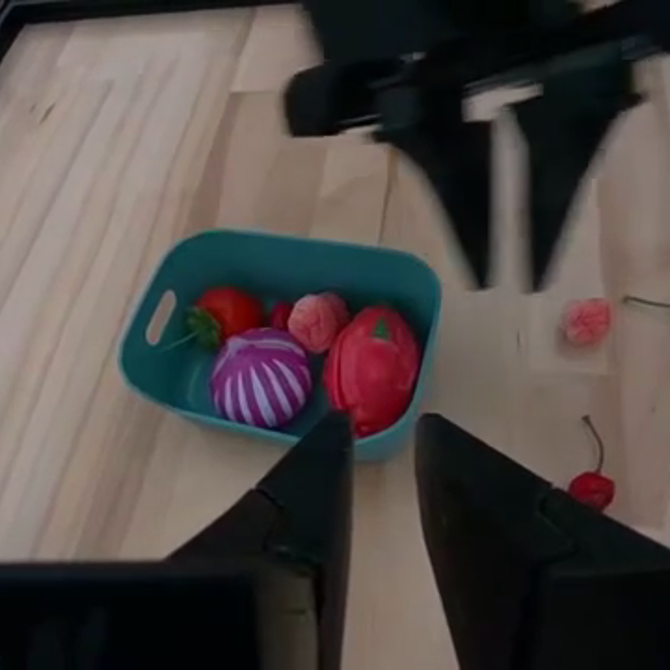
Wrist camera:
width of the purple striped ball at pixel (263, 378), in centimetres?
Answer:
The width of the purple striped ball at pixel (263, 378) is 5.2 centimetres.
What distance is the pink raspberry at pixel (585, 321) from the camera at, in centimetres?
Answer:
Seen from the camera, the pink raspberry at pixel (585, 321) lies at a depth of 32.7 centimetres.
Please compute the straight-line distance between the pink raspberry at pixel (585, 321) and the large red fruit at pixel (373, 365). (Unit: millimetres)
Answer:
The pink raspberry at pixel (585, 321) and the large red fruit at pixel (373, 365) are 124 millimetres apart.
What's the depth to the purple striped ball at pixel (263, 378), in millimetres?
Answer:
The estimated depth of the purple striped ball at pixel (263, 378) from the camera is 306 millimetres.
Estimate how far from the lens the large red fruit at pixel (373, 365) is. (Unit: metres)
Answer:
The large red fruit at pixel (373, 365) has a depth from the camera of 0.294 metres.
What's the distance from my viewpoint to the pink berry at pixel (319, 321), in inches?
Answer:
In camera coordinates, the pink berry at pixel (319, 321) has a depth of 12.9 inches.
